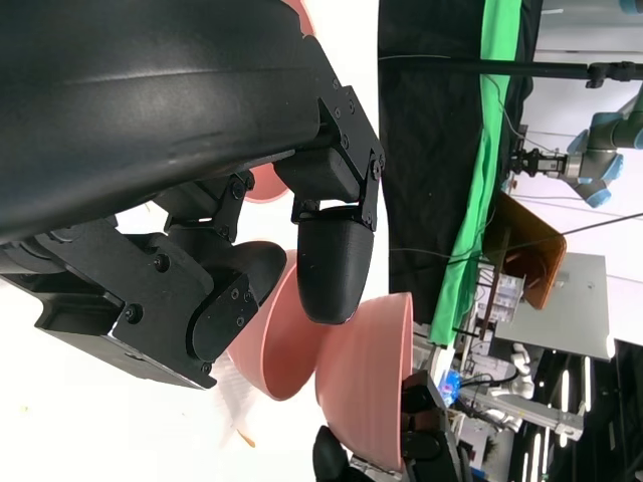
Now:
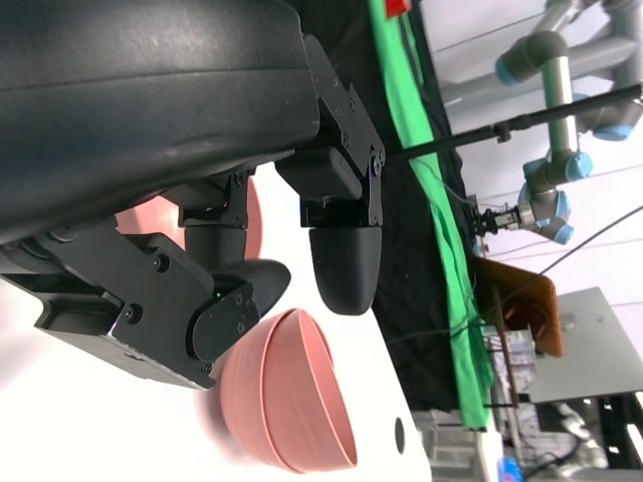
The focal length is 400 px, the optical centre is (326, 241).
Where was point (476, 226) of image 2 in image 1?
[516, 162]
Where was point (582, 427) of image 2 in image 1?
[526, 364]
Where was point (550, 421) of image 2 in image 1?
[499, 347]
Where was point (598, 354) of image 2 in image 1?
[573, 316]
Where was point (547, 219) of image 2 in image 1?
[590, 178]
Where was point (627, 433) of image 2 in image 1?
[561, 378]
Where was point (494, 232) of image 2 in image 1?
[531, 174]
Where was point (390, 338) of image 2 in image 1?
[392, 245]
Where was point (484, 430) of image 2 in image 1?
[444, 347]
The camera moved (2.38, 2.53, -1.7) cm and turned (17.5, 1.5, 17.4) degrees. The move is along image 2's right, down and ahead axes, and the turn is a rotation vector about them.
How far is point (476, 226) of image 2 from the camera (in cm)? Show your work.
Match in image 1: (516, 162)
Lens distortion: small
Corrected for the turn = (516, 162) rotated by (-17.5, -1.5, -17.4) degrees = (485, 234)
Disparity in x = 485 − 476 = 9 px, too small to triangulate
Estimated depth ≈ 137.7 cm
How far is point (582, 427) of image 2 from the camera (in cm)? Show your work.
Match in image 1: (526, 364)
Lens distortion: small
Corrected for the turn = (526, 364) rotated by (-17.5, -1.5, -17.4) degrees = (588, 434)
Disparity in y = 434 − 427 = 7 px, too small to triangulate
Estimated depth ≈ 232.0 cm
